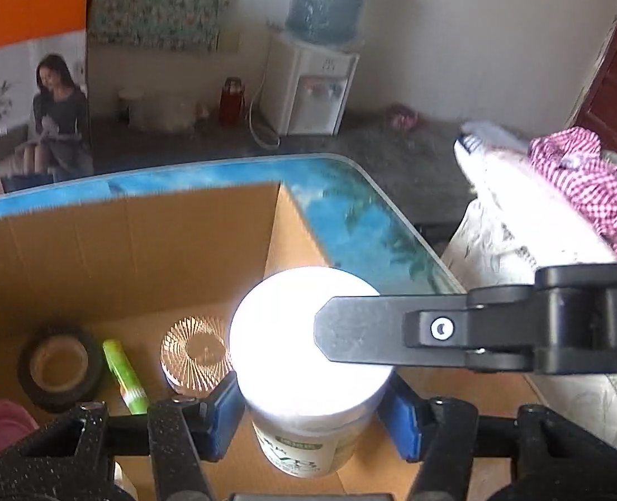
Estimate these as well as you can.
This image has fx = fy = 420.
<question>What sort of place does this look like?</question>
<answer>It looks like a lived-in indoor room with pale walls and a dark floor.</answer>
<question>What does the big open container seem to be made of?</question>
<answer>It seems to be made of brown cardboard.</answer>
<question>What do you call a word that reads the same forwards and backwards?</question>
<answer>A palindrome</answer>
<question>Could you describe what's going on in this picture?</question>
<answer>A black gripper with blue pads is around a white-lidded container above an open cardboard box that holds a few small items. The box rests on a surface with a blue, beach-like print. Behind it are a water dispenser, a red object on the floor and some sacks with a checked cloth on top.</answer>
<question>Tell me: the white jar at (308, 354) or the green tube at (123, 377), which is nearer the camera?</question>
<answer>white jar</answer>
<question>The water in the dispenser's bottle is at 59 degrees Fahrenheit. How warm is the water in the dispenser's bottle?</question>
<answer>The water is at 59 degrees Fahrenheit.</answer>
